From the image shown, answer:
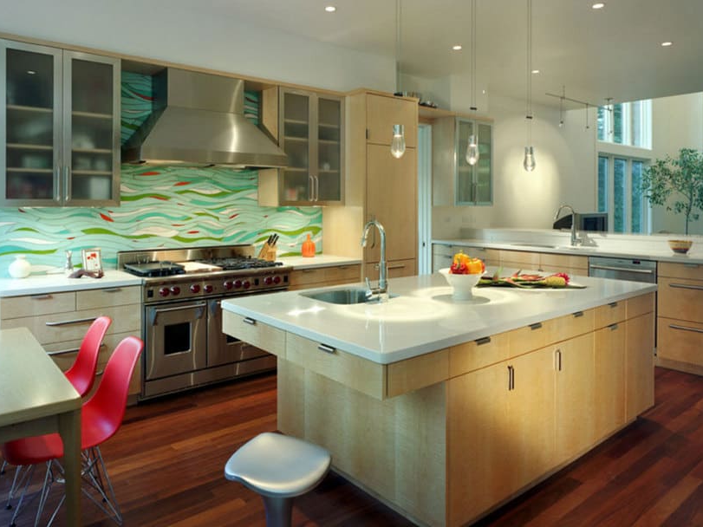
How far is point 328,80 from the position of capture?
16.9 feet

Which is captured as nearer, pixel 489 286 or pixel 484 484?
pixel 484 484

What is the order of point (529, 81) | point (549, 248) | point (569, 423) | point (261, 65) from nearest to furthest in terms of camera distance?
point (569, 423) → point (261, 65) → point (549, 248) → point (529, 81)

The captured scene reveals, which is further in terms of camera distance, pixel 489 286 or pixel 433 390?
pixel 489 286

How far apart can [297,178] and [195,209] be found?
3.07ft

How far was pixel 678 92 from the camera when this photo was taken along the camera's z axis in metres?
7.47

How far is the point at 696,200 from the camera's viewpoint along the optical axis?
31.9 ft

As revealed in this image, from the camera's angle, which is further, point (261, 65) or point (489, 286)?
point (261, 65)

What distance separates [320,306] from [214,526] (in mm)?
1070

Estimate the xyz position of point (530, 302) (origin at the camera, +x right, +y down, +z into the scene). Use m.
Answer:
(0.92, 0.20, 2.78)

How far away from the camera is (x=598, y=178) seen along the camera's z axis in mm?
9573

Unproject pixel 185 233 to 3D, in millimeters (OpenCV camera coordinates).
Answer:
(-1402, -252, 4471)

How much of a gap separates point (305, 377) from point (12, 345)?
4.53 feet

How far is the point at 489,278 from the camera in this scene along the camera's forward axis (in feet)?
11.4

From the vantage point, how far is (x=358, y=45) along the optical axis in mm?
5227

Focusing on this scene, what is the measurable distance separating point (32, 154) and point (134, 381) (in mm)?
1662

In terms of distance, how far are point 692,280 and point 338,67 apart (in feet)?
12.0

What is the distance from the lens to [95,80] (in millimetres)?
3698

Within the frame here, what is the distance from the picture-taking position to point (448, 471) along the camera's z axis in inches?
83.0

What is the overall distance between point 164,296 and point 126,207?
888 millimetres

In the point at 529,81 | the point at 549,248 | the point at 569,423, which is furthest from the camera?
the point at 529,81

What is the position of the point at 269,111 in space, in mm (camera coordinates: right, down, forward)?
(-730, -1347, 4722)

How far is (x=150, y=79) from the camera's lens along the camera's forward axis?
4.22 metres
